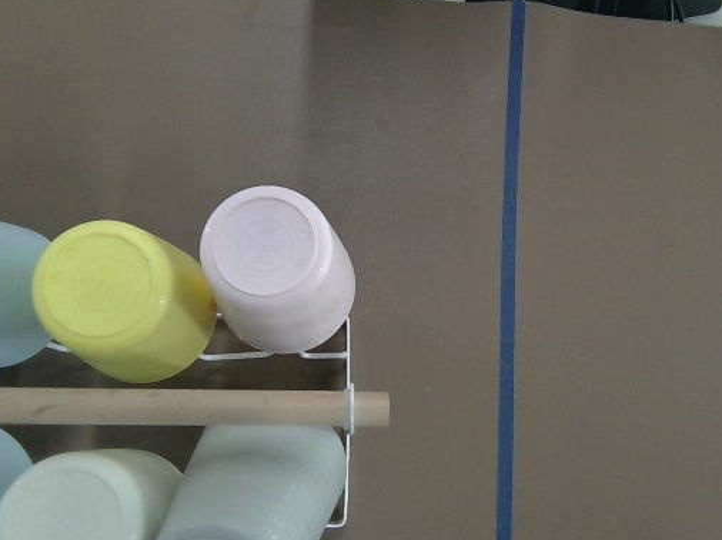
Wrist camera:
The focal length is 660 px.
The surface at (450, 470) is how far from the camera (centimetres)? About 42 centimetres.
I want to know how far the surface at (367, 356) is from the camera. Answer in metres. About 0.43 metres.
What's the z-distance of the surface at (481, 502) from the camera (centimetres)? About 41 centimetres.
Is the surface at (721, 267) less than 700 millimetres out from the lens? Yes.
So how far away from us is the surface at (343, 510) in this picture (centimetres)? About 41 centimetres.
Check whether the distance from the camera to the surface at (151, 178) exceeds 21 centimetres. Yes.
